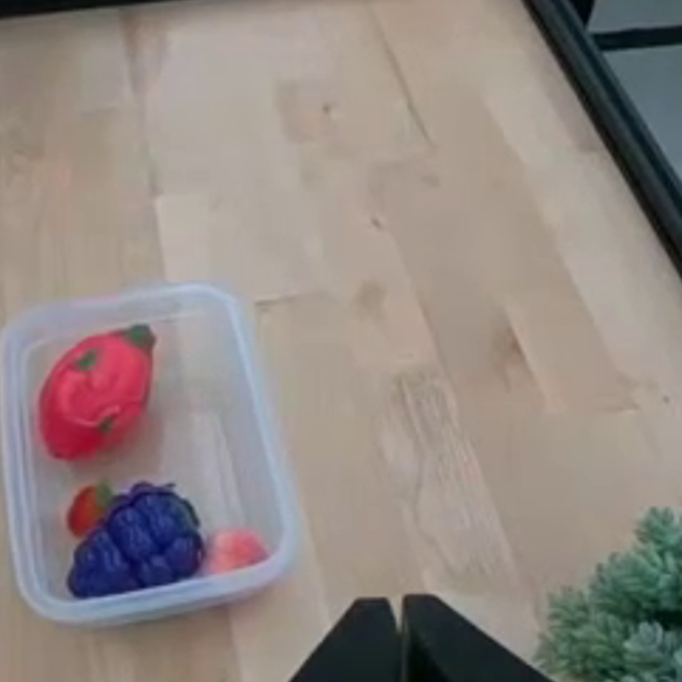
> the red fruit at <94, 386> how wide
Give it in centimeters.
5.2 cm
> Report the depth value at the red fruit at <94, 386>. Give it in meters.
0.441 m
